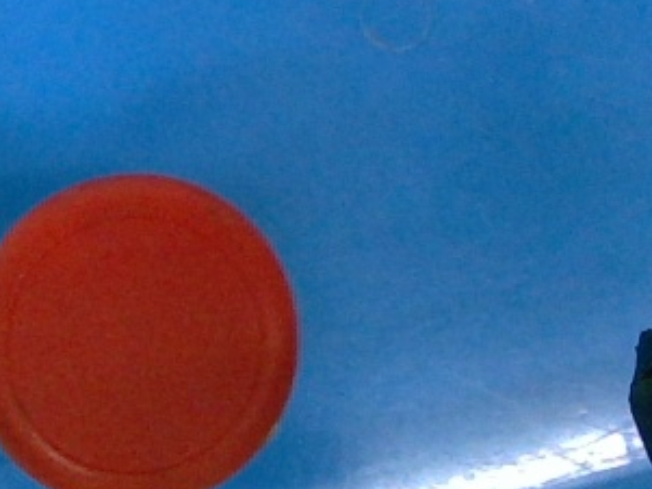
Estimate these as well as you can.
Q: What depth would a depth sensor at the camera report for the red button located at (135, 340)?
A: 10 centimeters
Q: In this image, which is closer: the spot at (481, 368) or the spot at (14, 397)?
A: The spot at (14, 397)
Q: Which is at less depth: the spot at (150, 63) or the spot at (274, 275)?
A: The spot at (274, 275)
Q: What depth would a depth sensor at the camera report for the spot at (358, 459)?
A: 18 centimeters
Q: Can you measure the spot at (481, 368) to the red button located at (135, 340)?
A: 10 centimeters
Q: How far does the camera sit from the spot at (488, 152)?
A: 19 centimeters
